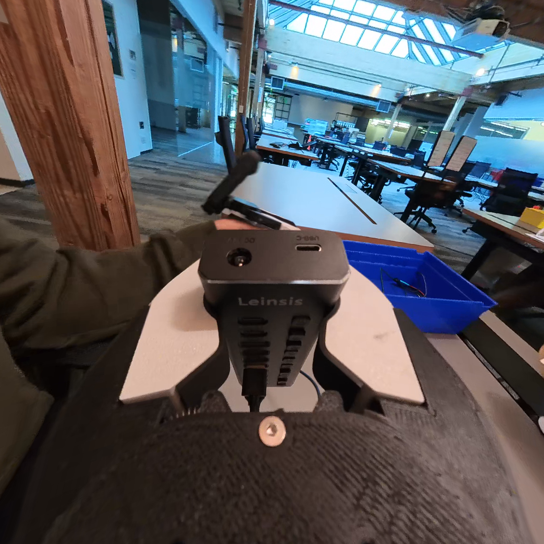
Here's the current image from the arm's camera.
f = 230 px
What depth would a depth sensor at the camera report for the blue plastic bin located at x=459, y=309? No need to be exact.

44 centimetres.

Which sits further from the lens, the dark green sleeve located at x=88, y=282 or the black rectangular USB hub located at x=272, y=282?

The dark green sleeve.

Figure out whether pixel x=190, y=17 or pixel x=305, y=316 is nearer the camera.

Pixel x=305, y=316.

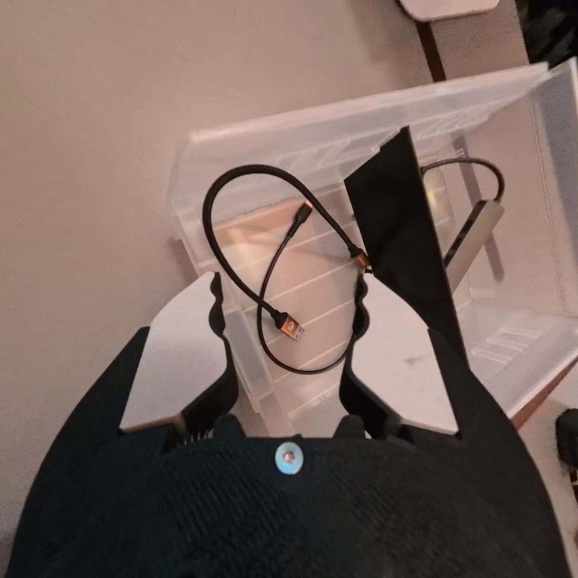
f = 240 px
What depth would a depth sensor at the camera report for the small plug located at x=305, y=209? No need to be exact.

21 centimetres.

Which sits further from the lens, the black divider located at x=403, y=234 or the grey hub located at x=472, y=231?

The grey hub.

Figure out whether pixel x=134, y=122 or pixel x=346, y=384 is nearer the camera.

Pixel x=346, y=384.

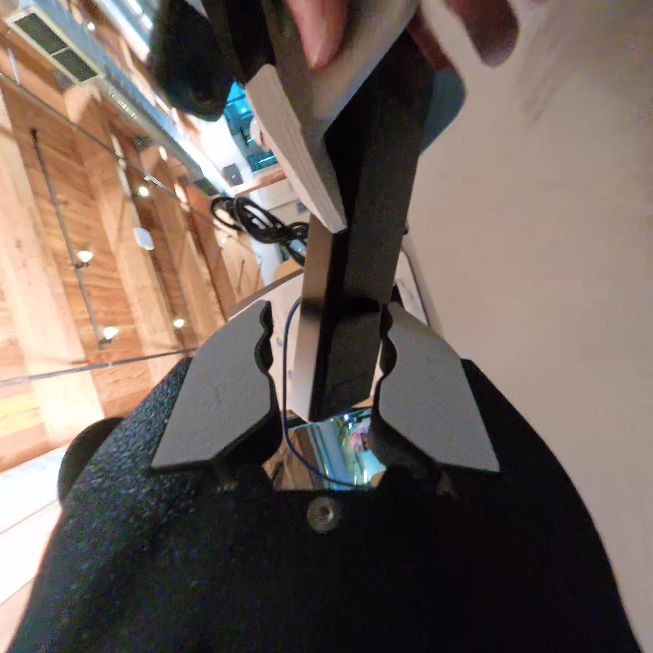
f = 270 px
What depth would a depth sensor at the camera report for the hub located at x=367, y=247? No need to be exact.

12 centimetres.

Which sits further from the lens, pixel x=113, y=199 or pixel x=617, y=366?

Pixel x=113, y=199.

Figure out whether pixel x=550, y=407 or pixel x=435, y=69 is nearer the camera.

Pixel x=435, y=69.

